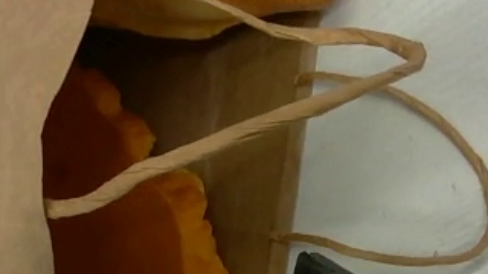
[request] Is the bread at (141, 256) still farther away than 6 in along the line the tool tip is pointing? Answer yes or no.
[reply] No.
